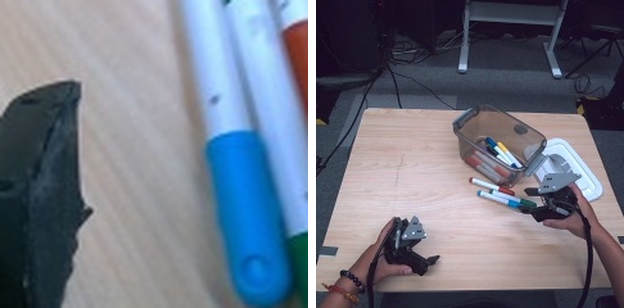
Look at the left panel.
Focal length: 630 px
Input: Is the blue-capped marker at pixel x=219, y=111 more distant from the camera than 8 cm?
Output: Yes.
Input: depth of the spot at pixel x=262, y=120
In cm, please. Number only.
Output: 18.8
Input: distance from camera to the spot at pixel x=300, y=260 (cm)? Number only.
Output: 17.2
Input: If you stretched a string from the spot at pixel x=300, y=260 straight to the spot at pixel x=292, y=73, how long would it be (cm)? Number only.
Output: 5.8
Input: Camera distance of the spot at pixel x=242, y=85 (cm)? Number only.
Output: 19.2
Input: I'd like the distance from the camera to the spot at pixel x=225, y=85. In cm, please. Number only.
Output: 18.9
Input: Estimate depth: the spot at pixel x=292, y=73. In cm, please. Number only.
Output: 19.5
